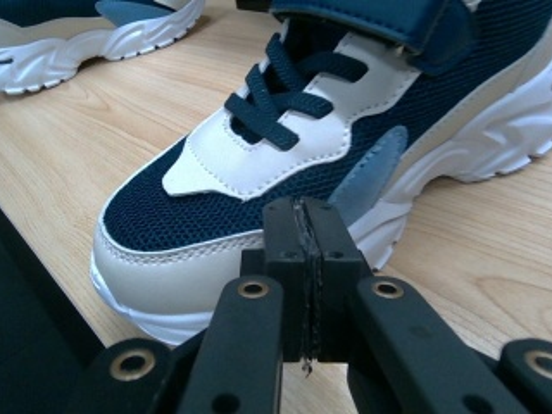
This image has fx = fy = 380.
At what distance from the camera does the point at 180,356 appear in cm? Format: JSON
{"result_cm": 6.1}

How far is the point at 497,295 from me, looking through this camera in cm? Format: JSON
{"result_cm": 13.0}

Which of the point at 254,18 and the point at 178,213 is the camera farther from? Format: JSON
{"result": "point at 254,18"}

